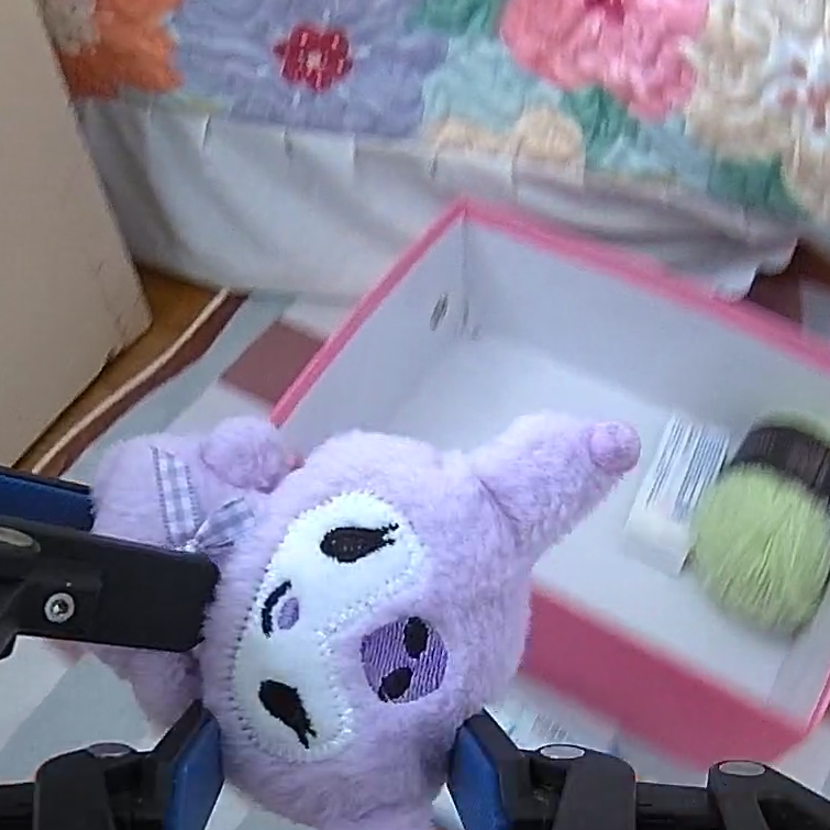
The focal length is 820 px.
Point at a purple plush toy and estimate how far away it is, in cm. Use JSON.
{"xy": [367, 617], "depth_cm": 12.2}
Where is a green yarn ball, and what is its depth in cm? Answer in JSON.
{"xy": [764, 538], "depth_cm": 36.1}
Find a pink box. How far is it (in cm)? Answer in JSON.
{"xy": [495, 319], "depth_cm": 50.8}
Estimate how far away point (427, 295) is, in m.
0.47
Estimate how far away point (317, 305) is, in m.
0.56
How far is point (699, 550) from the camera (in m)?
0.40
